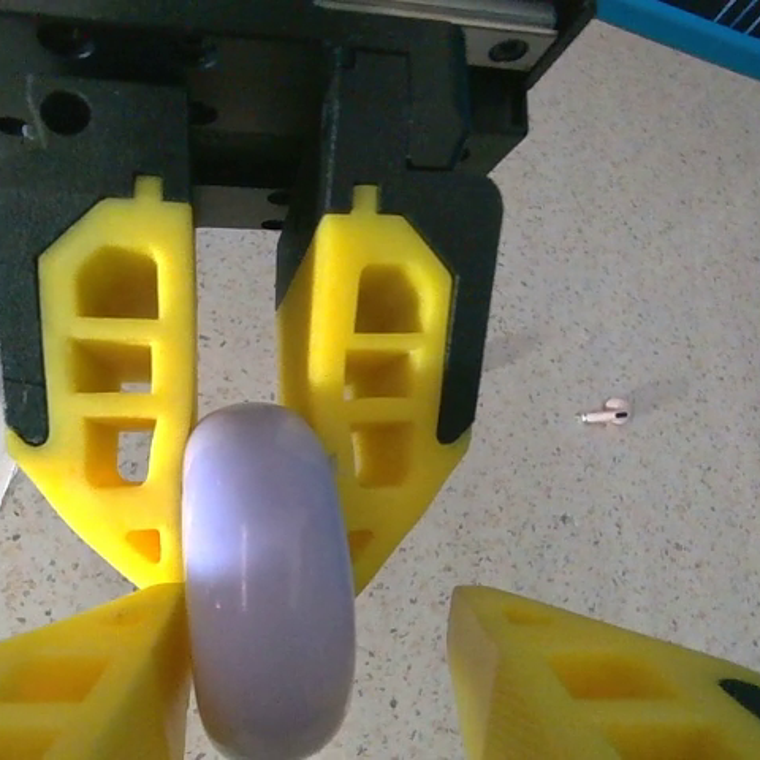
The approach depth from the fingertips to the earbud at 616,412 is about 25 cm.
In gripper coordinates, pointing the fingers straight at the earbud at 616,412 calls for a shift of 17 cm right and 10 cm down.
